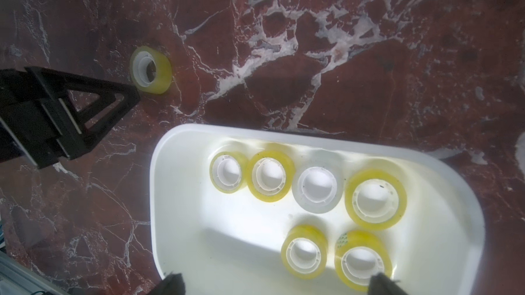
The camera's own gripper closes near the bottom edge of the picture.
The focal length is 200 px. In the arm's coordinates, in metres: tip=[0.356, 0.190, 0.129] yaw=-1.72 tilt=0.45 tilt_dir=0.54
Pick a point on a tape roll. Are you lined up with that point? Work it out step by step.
Tape roll: pixel (362, 259)
Spot straight below the gripper: (308, 211)
Error right in the image: about 0.054 m
Error up in the image: about -0.041 m
Image right, in the arm's axes = (cos(yaw), sin(yaw)) = (cos(-1.72), sin(-1.72)) = (-0.149, -0.989)
Image up, in the arm's axes = (-sin(yaw), cos(yaw)) = (0.989, -0.149)
Move = error right * image right + error up * image up = 0.054 * (-0.149, -0.989) + (-0.041) * (0.989, -0.149) = (-0.049, -0.047) m
Goal = tip + move = (0.356, 0.190) + (-0.049, -0.047) = (0.307, 0.143) m
Distance to move = sqrt((-0.049)^2 + (-0.047)^2) = 0.068 m
Lined up (within 0.02 m)? 0.068 >= 0.02, so no
